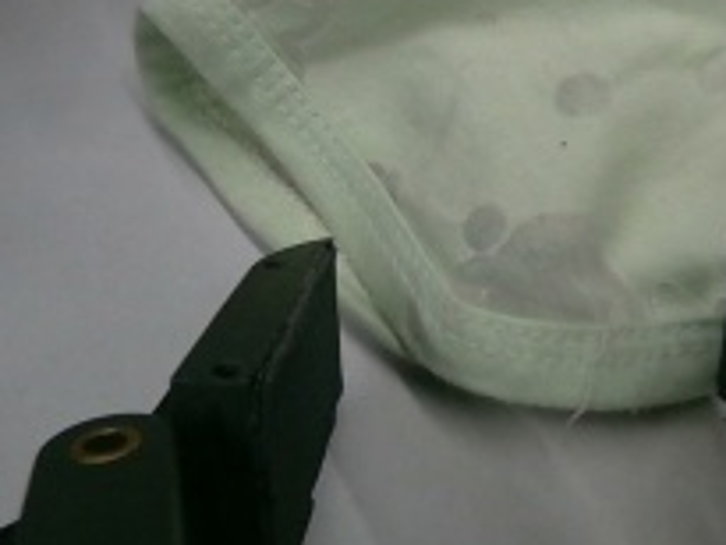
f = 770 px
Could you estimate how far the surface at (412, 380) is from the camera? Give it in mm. 109 mm
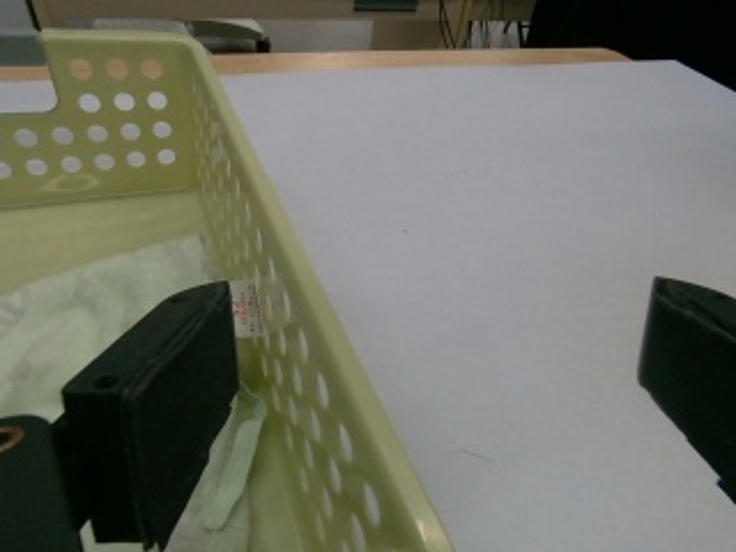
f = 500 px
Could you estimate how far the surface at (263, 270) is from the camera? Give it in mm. 164 mm
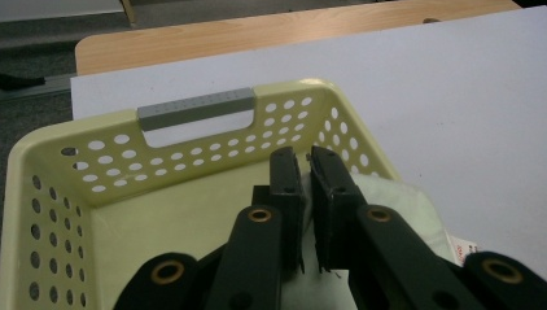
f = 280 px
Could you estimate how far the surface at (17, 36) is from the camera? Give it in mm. 1068 mm
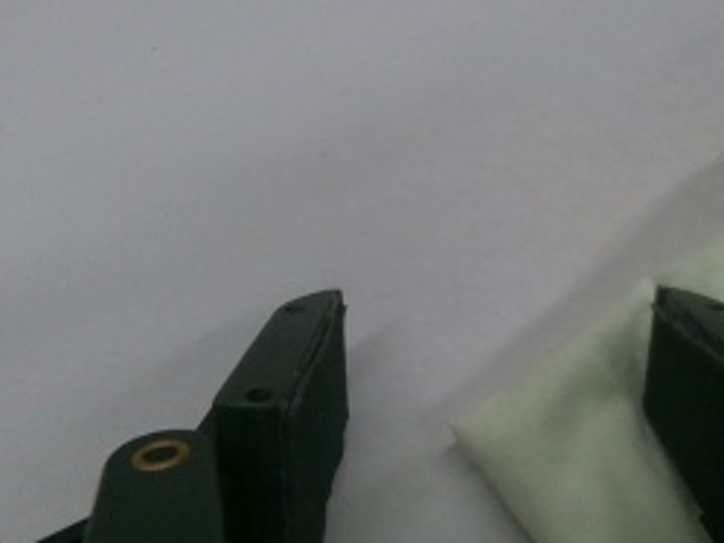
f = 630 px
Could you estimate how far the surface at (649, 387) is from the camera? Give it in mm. 87 mm
